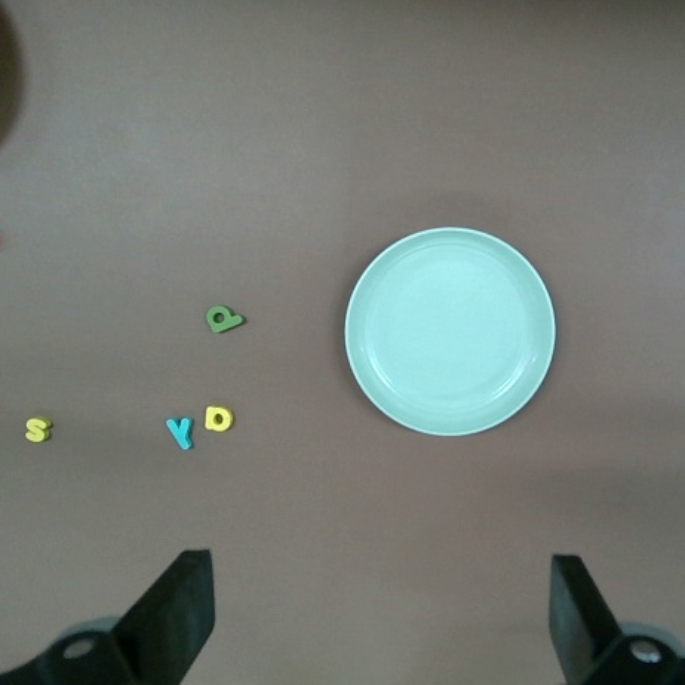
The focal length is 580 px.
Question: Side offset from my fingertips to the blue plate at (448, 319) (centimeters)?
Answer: right by 4 cm

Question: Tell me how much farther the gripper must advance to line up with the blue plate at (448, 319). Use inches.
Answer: 16 in

